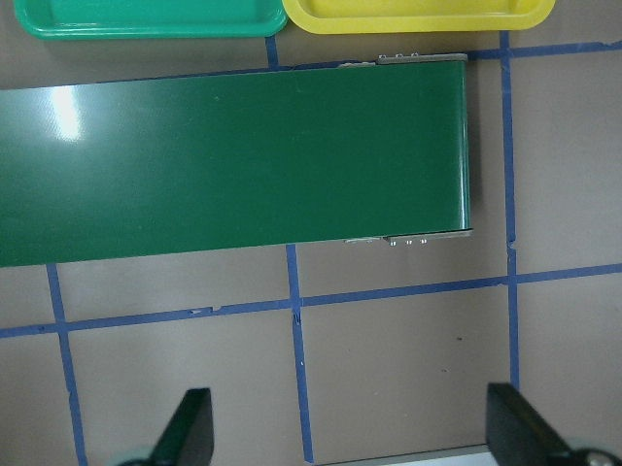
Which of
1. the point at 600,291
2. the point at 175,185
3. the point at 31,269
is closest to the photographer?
the point at 175,185

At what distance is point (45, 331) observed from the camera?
0.473 metres

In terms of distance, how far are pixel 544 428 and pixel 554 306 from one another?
0.442 m

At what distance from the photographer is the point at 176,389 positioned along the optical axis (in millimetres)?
490

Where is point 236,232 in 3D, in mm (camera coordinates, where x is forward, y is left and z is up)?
(398, 67, 1)

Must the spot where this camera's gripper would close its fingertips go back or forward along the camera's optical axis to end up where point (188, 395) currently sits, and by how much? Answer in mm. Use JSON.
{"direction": "back", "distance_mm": 21}

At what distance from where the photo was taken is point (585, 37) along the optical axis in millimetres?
465

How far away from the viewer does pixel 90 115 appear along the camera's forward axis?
0.383m

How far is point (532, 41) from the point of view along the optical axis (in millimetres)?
462

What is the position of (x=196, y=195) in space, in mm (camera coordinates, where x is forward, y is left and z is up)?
(394, 101, 33)

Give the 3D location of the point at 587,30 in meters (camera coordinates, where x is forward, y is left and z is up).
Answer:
(0.464, -0.284, 0.210)

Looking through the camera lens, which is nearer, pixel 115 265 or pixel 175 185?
pixel 175 185

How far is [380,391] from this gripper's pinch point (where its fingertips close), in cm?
36.9

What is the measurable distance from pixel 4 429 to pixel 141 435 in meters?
0.147

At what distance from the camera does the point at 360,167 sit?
1.312 ft

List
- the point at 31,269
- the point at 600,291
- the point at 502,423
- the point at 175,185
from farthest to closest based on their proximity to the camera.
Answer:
the point at 600,291, the point at 31,269, the point at 175,185, the point at 502,423

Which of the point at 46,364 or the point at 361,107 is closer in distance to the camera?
the point at 361,107

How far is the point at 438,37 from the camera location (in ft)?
1.499

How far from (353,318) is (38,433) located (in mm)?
364

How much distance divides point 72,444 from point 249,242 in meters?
0.317

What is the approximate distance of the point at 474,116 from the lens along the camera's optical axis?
47.0cm

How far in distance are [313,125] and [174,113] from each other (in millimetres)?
119

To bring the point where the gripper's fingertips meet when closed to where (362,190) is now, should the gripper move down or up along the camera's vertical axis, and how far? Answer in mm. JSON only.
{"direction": "up", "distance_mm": 95}

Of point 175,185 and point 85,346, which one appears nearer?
point 175,185

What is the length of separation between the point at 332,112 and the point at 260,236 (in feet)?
0.412

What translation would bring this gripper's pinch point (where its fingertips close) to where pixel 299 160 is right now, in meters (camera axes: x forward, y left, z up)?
(0.236, 0.023, 0.121)

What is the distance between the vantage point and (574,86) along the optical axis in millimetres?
471
